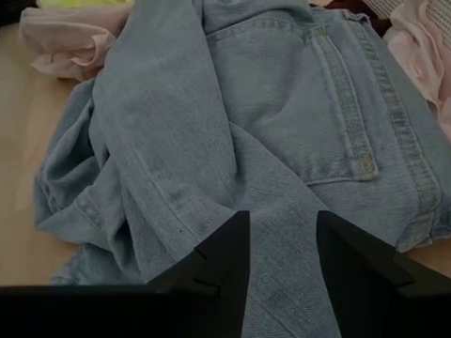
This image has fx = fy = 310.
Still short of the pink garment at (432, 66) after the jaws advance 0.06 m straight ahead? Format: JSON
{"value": true}
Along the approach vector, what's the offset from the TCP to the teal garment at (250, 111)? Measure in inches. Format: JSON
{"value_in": 4.7}
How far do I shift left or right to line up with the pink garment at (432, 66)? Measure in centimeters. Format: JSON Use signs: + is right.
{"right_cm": 12.3}
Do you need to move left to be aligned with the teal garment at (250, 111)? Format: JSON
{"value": true}
